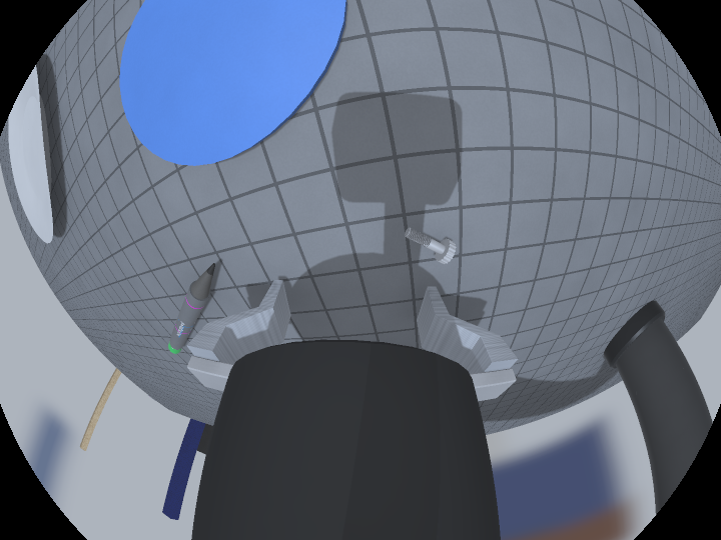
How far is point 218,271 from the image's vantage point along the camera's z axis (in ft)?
0.35

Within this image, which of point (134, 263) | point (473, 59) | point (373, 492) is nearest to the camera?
point (373, 492)

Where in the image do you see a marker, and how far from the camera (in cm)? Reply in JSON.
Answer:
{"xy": [191, 309], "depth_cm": 10.9}

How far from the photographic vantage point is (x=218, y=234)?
9.5cm

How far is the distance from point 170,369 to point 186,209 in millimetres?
243

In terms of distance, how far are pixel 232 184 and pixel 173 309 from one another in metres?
0.12

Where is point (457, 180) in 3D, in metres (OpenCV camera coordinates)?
(0.034, -0.032, 0.076)

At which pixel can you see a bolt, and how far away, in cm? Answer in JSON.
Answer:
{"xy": [441, 249], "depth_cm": 8.6}

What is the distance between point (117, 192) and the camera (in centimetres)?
7.9

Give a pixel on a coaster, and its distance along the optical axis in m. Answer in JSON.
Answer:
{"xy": [224, 73], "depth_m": 0.051}

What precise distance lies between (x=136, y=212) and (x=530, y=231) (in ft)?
0.65

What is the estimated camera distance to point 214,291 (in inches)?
4.60

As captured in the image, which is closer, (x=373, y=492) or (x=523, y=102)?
(x=373, y=492)

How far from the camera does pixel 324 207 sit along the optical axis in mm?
86

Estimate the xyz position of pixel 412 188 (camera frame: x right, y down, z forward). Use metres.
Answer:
(0.018, -0.029, 0.080)

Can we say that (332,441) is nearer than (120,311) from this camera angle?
Yes

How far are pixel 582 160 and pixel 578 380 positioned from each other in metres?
0.28

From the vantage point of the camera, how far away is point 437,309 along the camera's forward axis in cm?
9.3

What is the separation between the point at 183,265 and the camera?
107 millimetres

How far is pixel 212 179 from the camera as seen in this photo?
0.08m
